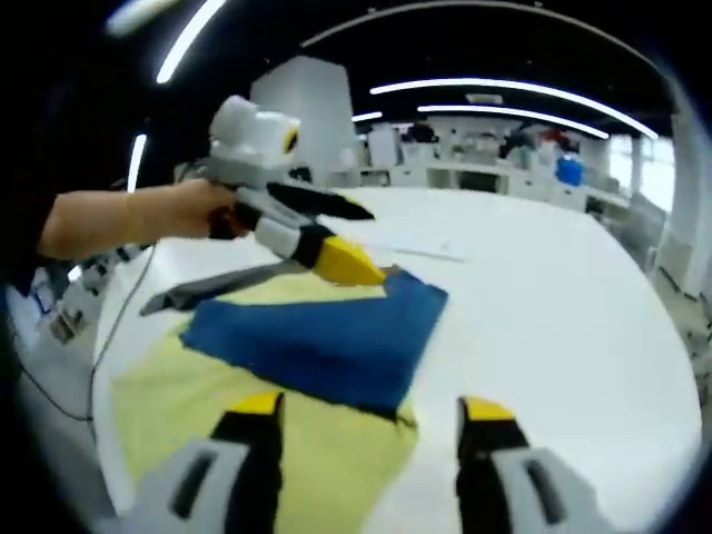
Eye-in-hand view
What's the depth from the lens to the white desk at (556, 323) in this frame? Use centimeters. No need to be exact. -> 20 cm
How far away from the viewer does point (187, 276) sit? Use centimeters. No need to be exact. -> 46 cm
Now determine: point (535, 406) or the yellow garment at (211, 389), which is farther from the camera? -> the yellow garment at (211, 389)
